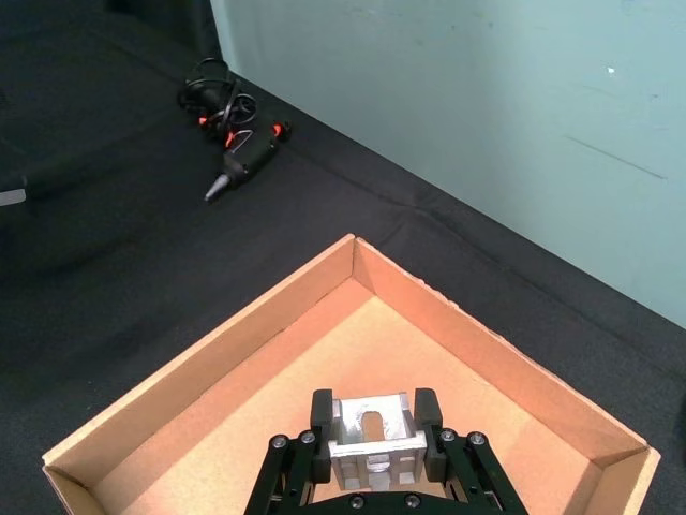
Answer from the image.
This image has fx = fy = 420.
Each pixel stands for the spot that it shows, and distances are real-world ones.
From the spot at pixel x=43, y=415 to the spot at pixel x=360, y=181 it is 0.280 m.
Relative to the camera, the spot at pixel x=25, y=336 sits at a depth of 0.263 m.
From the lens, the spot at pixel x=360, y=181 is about 0.377 m away.
